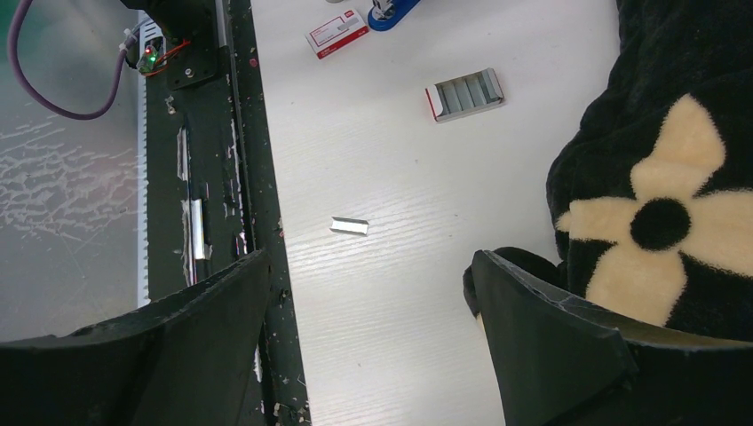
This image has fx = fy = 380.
forward distance from the jaw tips along the gripper's pointing direction to the small red-edged box at 346,27 (centimeters) = 37.5
the small red-edged box at 346,27 L/R of the jaws = left
